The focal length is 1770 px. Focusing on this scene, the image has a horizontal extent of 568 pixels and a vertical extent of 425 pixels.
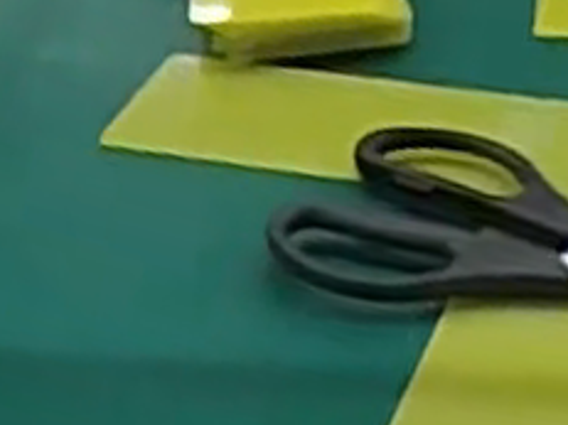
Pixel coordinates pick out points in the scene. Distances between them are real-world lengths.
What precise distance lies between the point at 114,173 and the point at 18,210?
3.5 centimetres

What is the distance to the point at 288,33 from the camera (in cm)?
64.9

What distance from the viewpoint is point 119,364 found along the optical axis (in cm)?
50.7

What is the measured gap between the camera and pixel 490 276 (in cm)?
52.2

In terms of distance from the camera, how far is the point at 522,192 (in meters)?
0.556

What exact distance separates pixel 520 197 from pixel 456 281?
47mm

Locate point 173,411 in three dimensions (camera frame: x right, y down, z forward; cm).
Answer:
(-3.1, 5.5, 49.0)

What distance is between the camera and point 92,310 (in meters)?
0.529

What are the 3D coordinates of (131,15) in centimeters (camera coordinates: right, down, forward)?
(-5.8, -7.5, 68.4)

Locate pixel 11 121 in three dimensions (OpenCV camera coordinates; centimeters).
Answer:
(-9.6, -3.2, 63.3)

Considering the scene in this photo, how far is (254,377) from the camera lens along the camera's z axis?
498mm

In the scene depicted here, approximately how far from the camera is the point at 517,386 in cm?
48.5

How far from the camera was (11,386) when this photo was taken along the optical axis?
1.652 ft

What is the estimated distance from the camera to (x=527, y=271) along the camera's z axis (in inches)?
20.56
